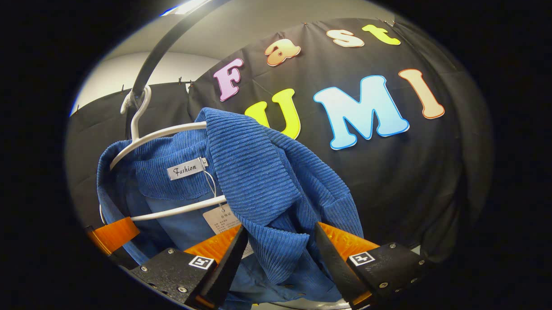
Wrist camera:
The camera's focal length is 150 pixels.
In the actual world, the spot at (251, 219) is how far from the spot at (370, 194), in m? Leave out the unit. 0.606
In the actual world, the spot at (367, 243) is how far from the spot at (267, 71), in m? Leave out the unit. 0.888
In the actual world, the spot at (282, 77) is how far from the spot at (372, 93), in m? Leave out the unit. 0.452
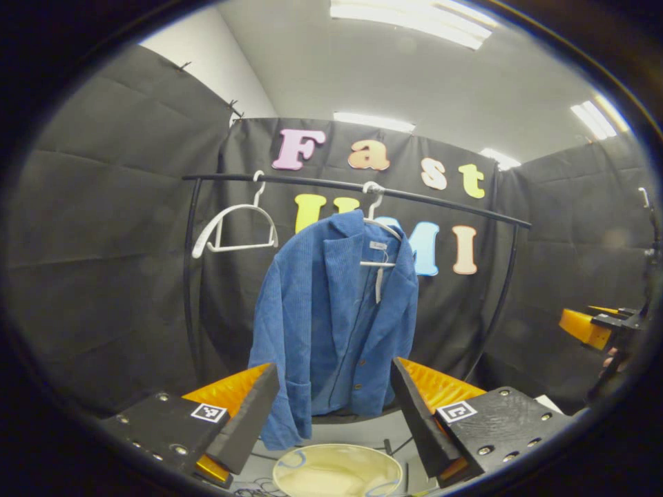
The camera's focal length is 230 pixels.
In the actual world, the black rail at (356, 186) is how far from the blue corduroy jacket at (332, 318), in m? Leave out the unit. 0.333
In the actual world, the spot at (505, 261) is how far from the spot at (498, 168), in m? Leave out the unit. 0.683
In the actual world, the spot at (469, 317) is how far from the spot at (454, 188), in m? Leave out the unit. 0.855
